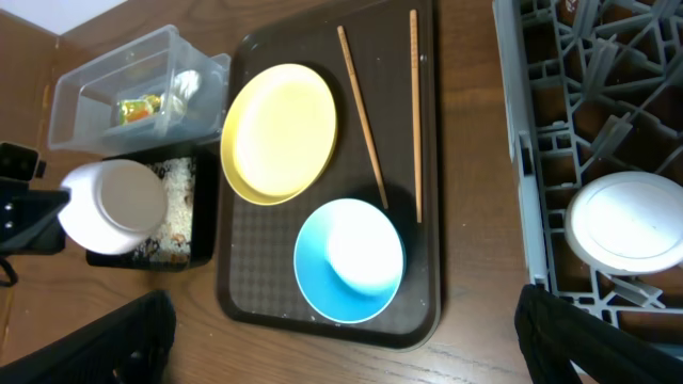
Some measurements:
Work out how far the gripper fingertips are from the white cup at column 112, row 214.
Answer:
38.3 centimetres
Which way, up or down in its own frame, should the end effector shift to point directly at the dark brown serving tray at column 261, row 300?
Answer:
down
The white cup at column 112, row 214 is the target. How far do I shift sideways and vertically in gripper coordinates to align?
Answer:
left 25.4 centimetres, then down 11.3 centimetres
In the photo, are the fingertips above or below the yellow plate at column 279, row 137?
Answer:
below
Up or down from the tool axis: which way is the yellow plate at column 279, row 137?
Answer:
down
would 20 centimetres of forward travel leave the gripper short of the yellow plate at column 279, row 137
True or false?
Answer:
true
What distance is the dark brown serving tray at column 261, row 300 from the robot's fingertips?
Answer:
37.0 centimetres
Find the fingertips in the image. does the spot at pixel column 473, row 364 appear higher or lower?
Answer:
lower
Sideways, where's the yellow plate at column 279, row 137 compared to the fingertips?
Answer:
left 8.0 centimetres
